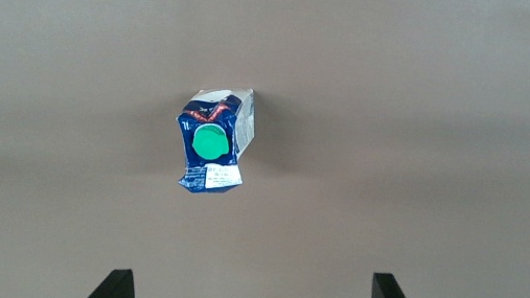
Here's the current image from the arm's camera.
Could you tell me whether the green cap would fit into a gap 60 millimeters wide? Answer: Yes.
